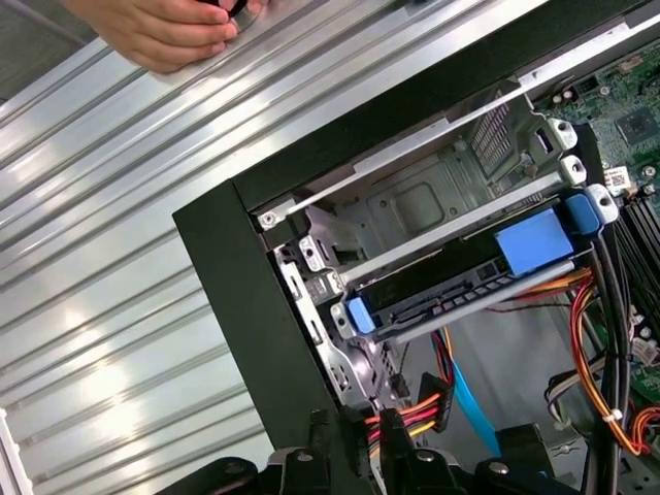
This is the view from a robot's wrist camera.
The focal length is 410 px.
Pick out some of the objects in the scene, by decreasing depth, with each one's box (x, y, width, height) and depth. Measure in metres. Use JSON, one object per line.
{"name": "green circuit board", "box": [538, 42, 122, 149], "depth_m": 0.292}
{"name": "black heat sink", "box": [614, 197, 46, 142], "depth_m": 0.287}
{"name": "multicolored wire bundle", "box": [514, 268, 77, 33], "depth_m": 0.250}
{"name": "multicolored wire bundle", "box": [570, 279, 90, 177], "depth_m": 0.243}
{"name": "black cable", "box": [615, 242, 16, 79], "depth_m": 0.238}
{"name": "black cable", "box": [594, 238, 37, 187], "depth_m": 0.235}
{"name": "multicolored wire bundle", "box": [432, 326, 24, 60], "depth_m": 0.222}
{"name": "black cable", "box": [586, 241, 35, 254], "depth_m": 0.222}
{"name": "blue flat cable", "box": [454, 362, 47, 95], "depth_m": 0.217}
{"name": "multicolored wire bundle", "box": [365, 394, 75, 63], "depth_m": 0.179}

